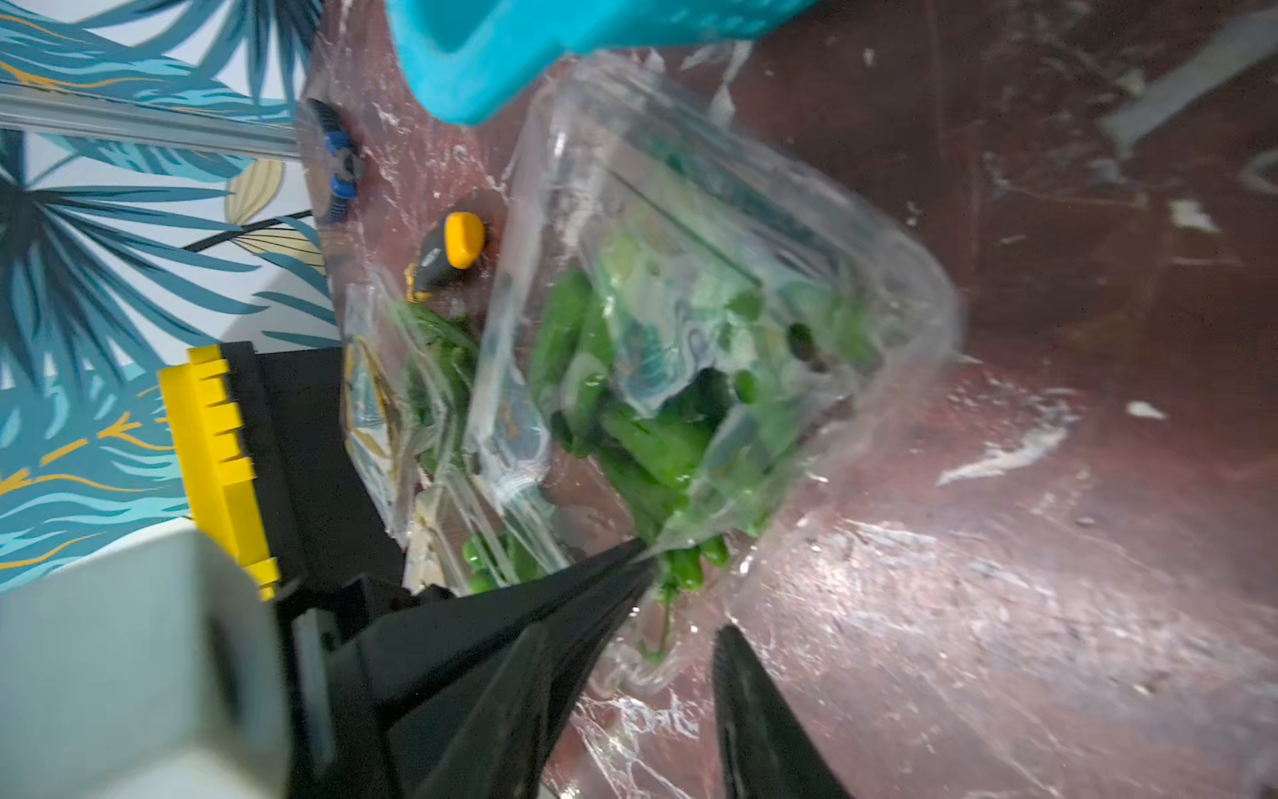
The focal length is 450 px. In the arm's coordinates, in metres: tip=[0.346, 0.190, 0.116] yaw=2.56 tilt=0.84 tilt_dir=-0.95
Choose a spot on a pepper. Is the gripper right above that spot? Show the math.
Pepper: pixel (663, 442)
Spot straight below the gripper: (830, 504)
Gap right in the image: about -0.031 m
Gap up in the image: about 0.026 m
Image right, in the arm's axes = (cos(yaw), sin(yaw)) = (cos(2.56), sin(2.56)) = (-0.836, 0.549)
Image up, in the arm's axes = (-sin(yaw), cos(yaw)) = (-0.549, -0.836)
Move = gap right * image right + gap up * image up = -0.031 * (-0.836, 0.549) + 0.026 * (-0.549, -0.836) = (0.012, -0.039) m
Goal = tip + move = (0.346, 0.190) + (0.012, -0.039) = (0.358, 0.151) m
Distance to move = sqrt(0.012^2 + (-0.039)^2) = 0.041 m
Lined up (within 0.02 m)? 0.041 >= 0.02, so no
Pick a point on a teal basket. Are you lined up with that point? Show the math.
Teal basket: pixel (476, 48)
Spot straight below the gripper: (830, 504)
Gap right in the image: about -0.032 m
Gap up in the image: about 0.113 m
Image right, in the arm's axes = (cos(yaw), sin(yaw)) = (cos(2.56), sin(2.56)) = (-0.836, 0.549)
Image up, in the arm's axes = (-sin(yaw), cos(yaw)) = (-0.549, -0.836)
Move = gap right * image right + gap up * image up = -0.032 * (-0.836, 0.549) + 0.113 * (-0.549, -0.836) = (-0.035, -0.112) m
Goal = tip + move = (0.346, 0.190) + (-0.035, -0.112) = (0.311, 0.078) m
Distance to move = sqrt((-0.035)^2 + (-0.112)^2) = 0.117 m
Lined up (within 0.02 m)? 0.117 >= 0.02, so no
